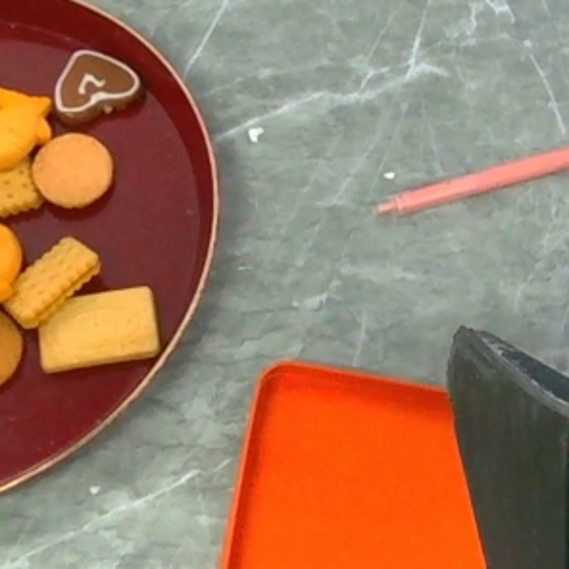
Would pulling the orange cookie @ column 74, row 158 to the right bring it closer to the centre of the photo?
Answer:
Yes
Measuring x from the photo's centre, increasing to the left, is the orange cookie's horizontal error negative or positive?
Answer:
Positive
